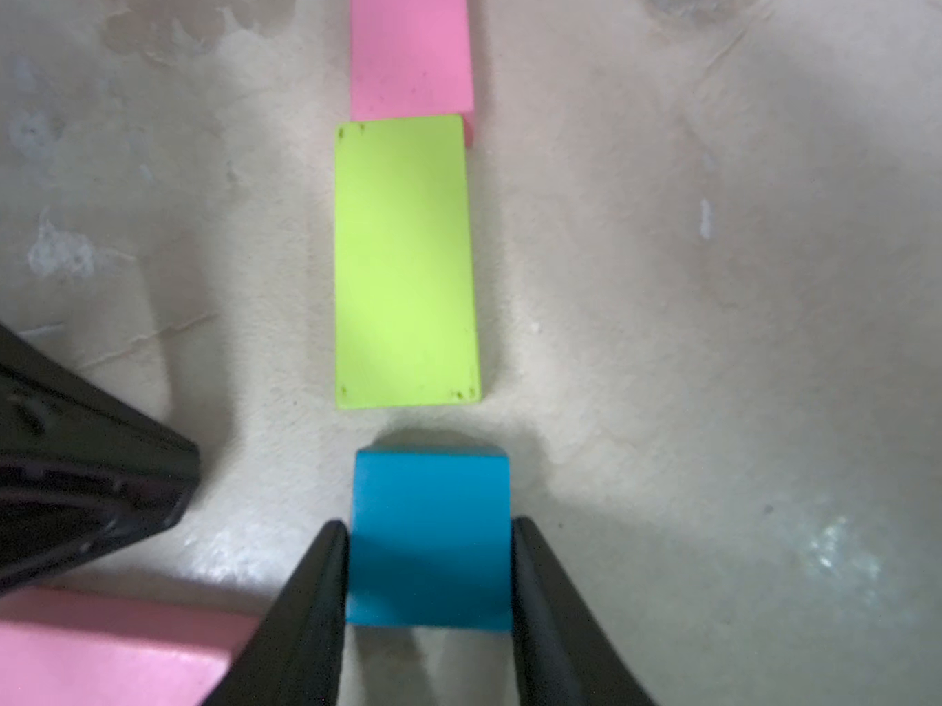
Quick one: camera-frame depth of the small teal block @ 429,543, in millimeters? 87mm
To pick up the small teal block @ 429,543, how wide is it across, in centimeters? 3.0cm
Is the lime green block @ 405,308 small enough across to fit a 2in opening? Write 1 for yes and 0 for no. 1
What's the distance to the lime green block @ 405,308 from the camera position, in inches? 3.8in
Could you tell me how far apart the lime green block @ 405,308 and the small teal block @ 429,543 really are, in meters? 0.042m
